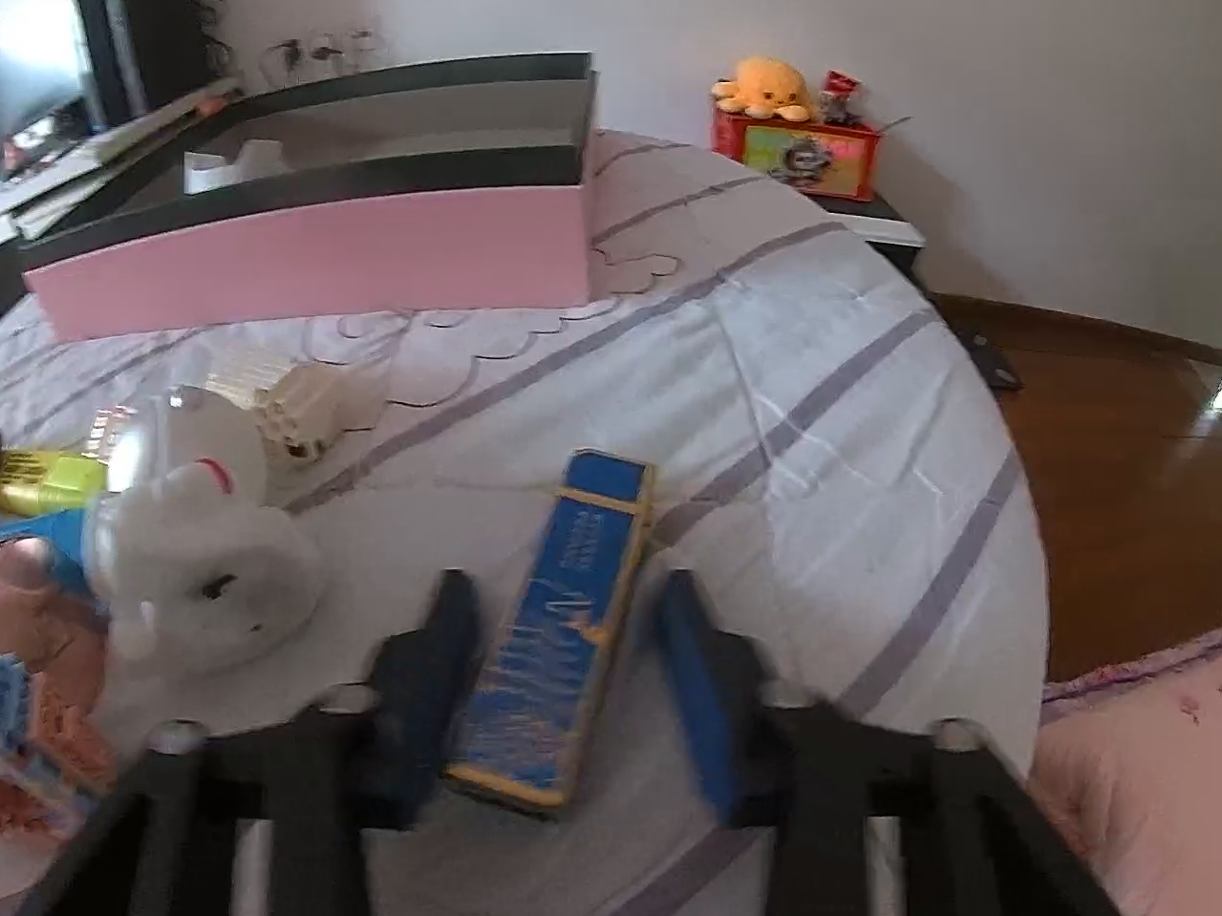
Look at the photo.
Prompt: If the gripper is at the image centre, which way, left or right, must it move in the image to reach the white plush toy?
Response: left

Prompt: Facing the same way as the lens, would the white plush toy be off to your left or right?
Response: left

